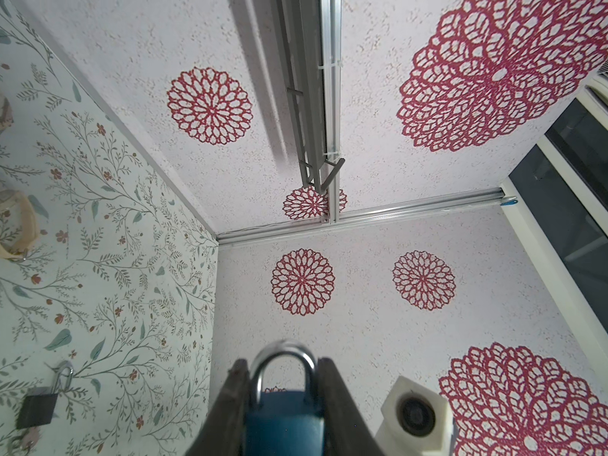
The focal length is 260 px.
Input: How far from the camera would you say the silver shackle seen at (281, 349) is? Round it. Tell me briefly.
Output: It's roughly 3 inches from the lens.
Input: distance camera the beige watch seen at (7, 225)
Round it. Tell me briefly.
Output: Around 10 inches.
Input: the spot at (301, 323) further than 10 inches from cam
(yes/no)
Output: Yes.
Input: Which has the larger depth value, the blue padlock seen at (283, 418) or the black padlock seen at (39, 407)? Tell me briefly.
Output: It would be the black padlock.
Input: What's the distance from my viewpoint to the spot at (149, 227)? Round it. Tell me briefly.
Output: It's 20 inches away.
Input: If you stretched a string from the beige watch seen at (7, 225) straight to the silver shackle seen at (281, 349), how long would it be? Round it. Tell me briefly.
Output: 15 inches
